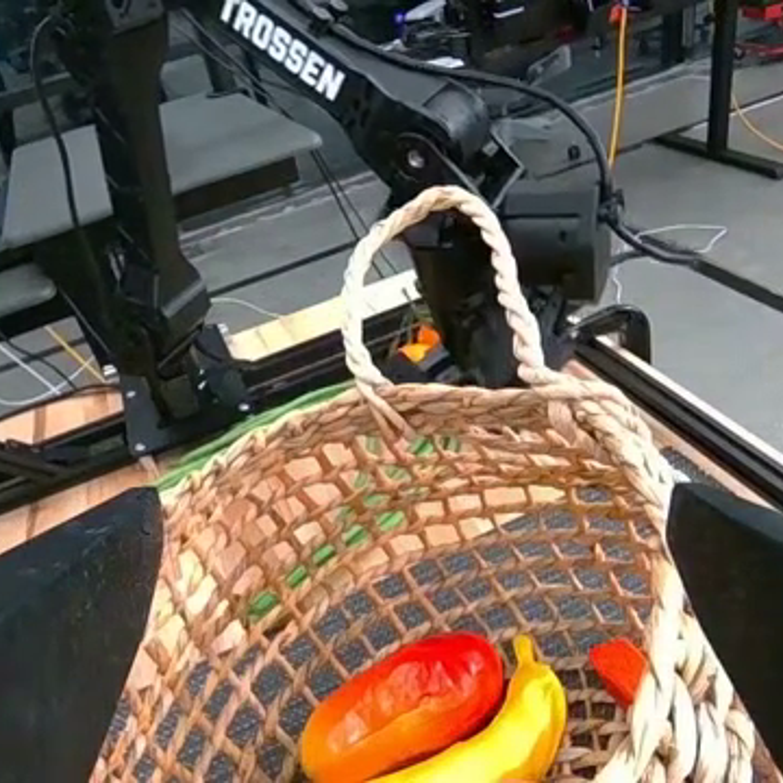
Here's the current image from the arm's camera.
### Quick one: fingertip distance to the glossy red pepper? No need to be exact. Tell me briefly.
My estimate: 27 centimetres.

